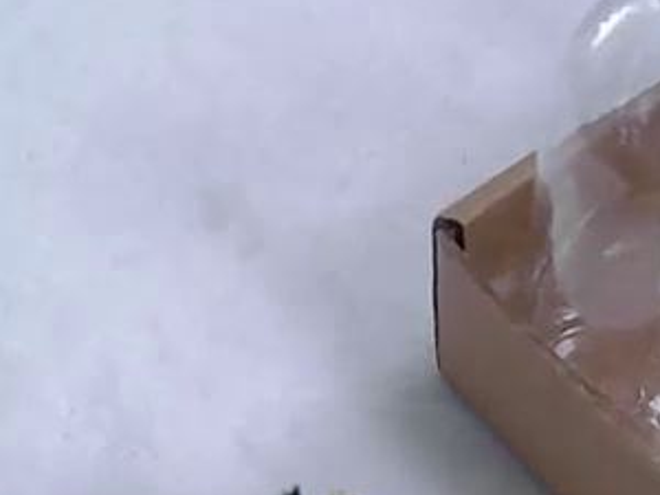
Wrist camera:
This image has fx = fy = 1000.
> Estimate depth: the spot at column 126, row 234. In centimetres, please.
About 19.8 centimetres from the camera.
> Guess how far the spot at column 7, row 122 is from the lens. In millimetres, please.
Depth: 212 millimetres.
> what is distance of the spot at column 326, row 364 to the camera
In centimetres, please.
Close to 18.3 centimetres.
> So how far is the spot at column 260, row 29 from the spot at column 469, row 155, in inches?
They're about 2.2 inches apart.
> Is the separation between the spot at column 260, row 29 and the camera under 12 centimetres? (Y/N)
N
